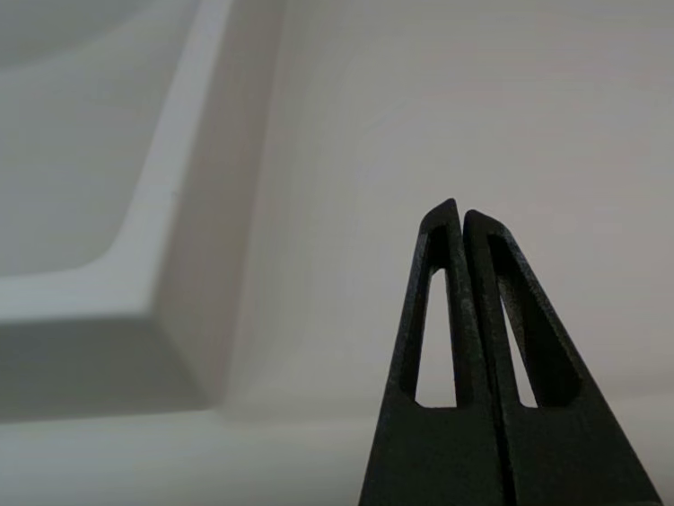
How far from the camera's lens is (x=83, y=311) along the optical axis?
16.7 centimetres

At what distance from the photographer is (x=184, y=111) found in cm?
22.0

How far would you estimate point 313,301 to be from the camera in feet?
0.78

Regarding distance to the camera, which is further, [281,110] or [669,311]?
[281,110]

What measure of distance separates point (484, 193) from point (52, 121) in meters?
0.27

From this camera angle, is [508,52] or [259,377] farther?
[508,52]

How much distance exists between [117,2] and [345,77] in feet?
0.62

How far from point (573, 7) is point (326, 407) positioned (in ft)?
0.97

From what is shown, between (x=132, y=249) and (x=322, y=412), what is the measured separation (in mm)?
82

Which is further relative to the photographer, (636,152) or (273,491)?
(636,152)

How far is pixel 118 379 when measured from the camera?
0.619ft

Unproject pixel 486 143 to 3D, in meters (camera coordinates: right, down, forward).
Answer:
(0.075, -0.055, 0.281)

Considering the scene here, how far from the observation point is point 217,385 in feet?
0.68

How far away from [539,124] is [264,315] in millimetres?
167

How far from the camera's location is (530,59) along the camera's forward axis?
319 mm

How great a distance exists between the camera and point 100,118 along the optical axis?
1.218ft

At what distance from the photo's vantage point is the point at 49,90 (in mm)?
404

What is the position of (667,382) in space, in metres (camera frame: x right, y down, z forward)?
(0.117, 0.046, 0.190)

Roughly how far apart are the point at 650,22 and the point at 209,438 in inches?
13.19

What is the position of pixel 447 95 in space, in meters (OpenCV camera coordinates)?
(0.061, -0.086, 0.310)

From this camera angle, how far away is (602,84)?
0.30 metres
